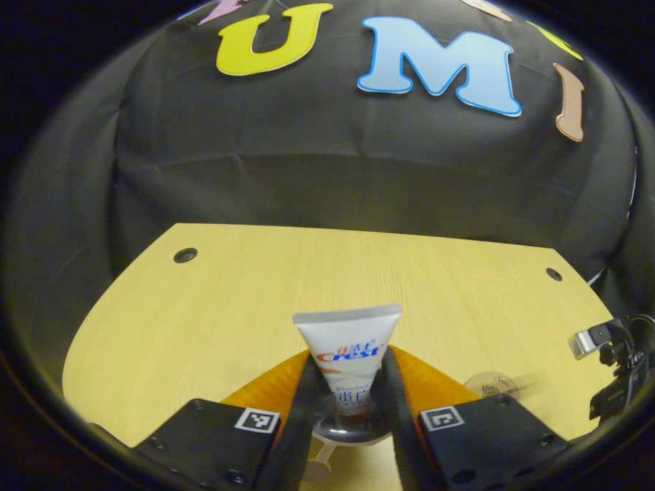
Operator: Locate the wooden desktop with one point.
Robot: (191, 316)
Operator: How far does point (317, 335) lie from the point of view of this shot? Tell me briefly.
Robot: Point (317, 335) appears at a camera distance of 9.0 centimeters.
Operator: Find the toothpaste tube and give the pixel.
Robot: (347, 348)
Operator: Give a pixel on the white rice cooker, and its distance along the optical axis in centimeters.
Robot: I don't see a white rice cooker.
